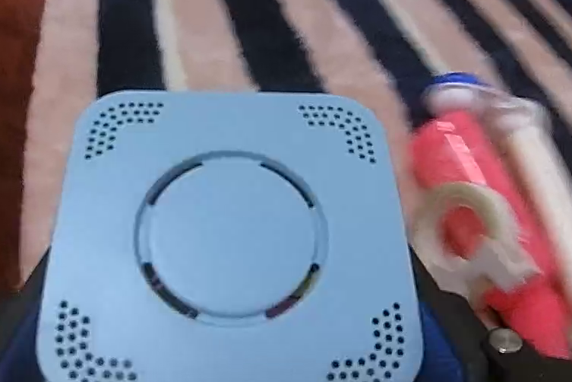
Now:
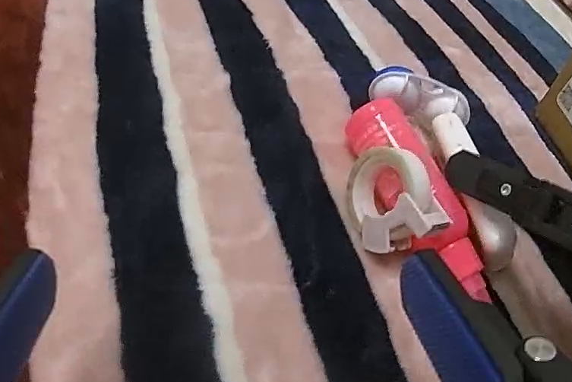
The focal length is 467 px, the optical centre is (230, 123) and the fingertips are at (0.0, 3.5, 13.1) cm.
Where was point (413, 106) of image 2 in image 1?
[481, 118]
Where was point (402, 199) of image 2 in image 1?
[481, 244]
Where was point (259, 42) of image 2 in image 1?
[293, 42]
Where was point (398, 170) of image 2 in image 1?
[476, 210]
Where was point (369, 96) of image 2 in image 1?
[430, 106]
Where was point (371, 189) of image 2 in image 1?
[441, 228]
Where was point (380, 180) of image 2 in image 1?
[453, 218]
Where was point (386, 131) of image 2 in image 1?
[460, 160]
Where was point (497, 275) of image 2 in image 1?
out of view
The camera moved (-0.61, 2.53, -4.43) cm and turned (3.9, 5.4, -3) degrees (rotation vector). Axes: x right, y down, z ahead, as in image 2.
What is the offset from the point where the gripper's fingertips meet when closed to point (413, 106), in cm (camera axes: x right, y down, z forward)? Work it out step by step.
Same point in image 1: (481, 118)
Lens distortion: large, but it mostly cancels out here
Without the rotation = (481, 118) rotated by (-3.9, -5.4, 3) degrees = (427, 161)
Shift in y = 161 - 106 = 55 px
Pixels from centre = 161 - 123 = 38 px
Depth = (focal length * move down - pixels from centre * move ahead) / shift = (467 * 2.53 - 38 * (-4.43)) / 55 = (1181.51 - (-168.34)) / 55 = 1349.85 / 55 = 24.5 cm
Right of the camera ~ 10.2 cm
Down from the camera ~ -0.9 cm
From the fingertips = (right, down, depth) - fingertips = (10.2, -0.9, 24.5) - (0.0, 3.5, 13.1) = (10.2, -4.4, 11.4) cm
Between the fingers? no
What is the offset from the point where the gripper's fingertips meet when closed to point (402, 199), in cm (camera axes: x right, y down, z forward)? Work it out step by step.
Same point in image 1: (481, 244)
Lens distortion: too large to triangulate
Depth ~ 17.7 cm
Right of the camera ~ 6.9 cm
Down from the camera ~ 3.1 cm
From the fingertips = (right, down, depth) - fingertips = (6.9, 3.1, 17.7) - (0.0, 3.5, 13.1) = (6.9, -0.4, 4.6) cm
Between the fingers? no
